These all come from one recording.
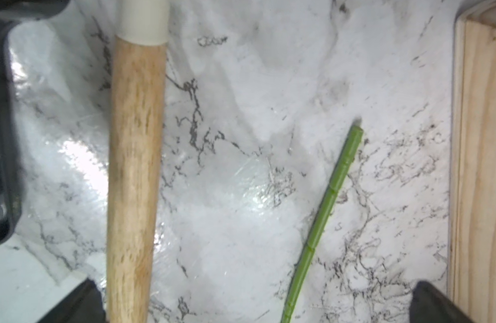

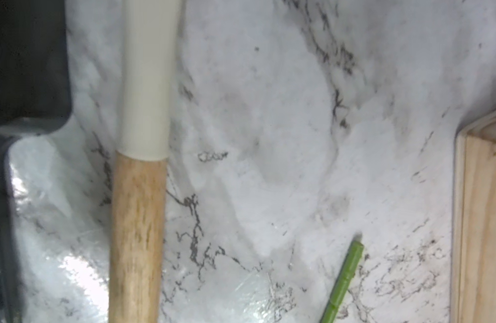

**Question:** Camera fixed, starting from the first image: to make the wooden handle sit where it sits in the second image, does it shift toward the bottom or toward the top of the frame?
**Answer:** toward the bottom

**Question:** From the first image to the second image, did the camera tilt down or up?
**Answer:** up

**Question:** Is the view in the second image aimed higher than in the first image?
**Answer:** yes

